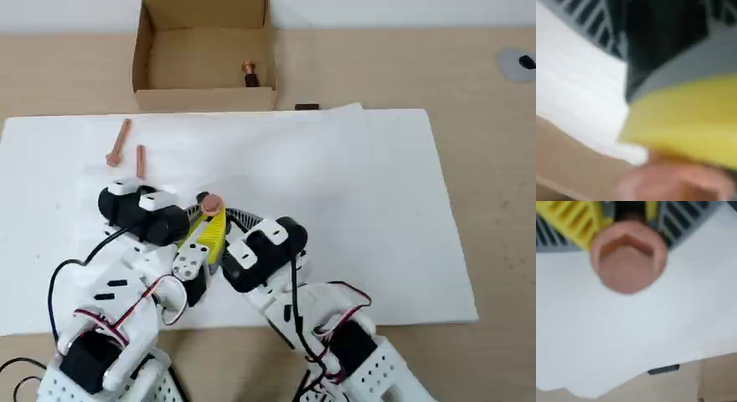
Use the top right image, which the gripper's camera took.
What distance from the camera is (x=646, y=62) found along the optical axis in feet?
0.336

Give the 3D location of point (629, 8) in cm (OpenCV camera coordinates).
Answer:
(-0.3, -4.5, 11.9)

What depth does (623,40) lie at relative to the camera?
0.117m

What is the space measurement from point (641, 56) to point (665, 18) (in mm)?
19

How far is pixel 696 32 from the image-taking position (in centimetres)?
10.5

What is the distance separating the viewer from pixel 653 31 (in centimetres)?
10.4

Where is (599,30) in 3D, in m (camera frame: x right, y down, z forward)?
(-0.016, -0.031, 0.108)

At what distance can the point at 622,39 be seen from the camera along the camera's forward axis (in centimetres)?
11.6

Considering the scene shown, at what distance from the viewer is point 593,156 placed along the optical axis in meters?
0.264

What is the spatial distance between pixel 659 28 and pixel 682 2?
0.66 inches

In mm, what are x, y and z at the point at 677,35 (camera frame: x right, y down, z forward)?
(17, -27, 102)

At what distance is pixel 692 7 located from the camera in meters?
0.108

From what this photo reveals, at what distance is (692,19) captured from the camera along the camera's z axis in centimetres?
10.6

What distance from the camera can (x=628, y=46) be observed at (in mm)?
113
